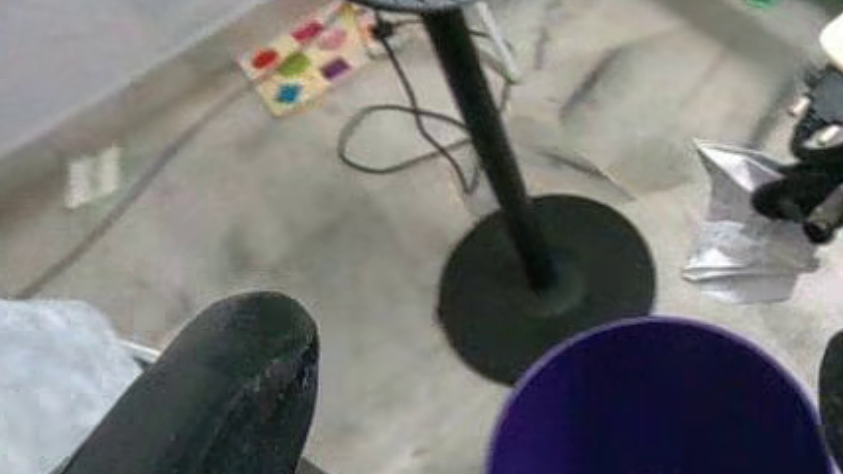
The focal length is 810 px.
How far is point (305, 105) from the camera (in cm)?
133.2
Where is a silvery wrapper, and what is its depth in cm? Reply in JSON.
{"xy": [749, 258], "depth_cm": 44.4}
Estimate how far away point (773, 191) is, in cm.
39.9
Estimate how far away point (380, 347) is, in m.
1.06
